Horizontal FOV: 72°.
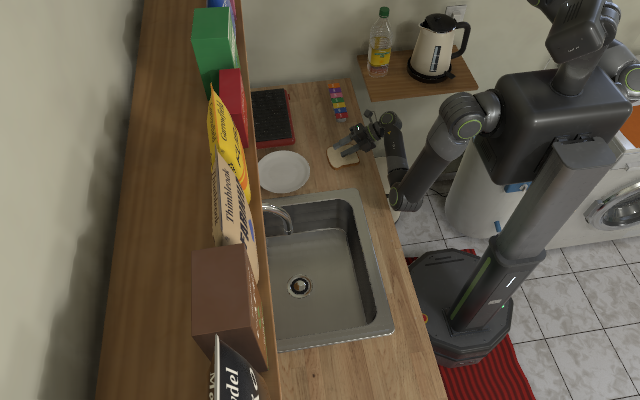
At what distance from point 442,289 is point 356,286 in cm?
68.0

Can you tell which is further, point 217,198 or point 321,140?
point 321,140

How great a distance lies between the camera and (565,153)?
3.467 ft

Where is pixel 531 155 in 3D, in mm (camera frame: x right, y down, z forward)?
(545, -115, 1137)

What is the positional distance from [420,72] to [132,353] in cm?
153.6

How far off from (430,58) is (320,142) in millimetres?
533

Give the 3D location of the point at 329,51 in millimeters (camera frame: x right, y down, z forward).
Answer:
(40, -622, 1848)

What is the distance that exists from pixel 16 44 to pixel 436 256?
195.0 centimetres

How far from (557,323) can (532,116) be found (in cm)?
159.3

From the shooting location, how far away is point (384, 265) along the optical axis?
1.40m

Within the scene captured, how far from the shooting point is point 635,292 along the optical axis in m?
2.31

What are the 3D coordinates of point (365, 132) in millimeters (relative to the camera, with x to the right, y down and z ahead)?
(160, -237, 1548)

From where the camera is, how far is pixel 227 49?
0.73m

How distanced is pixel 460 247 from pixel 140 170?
208.4 cm

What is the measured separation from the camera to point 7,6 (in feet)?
1.53

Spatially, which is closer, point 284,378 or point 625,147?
point 284,378

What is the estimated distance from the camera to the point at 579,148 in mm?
1066

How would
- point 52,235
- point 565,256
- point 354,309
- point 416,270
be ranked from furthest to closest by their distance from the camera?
point 565,256
point 416,270
point 354,309
point 52,235

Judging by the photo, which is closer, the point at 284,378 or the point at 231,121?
the point at 231,121

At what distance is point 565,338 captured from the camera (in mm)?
2176

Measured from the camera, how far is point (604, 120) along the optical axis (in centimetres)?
106.7

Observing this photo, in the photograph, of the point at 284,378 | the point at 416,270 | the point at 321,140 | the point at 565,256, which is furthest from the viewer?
the point at 565,256

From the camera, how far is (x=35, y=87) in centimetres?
50.1
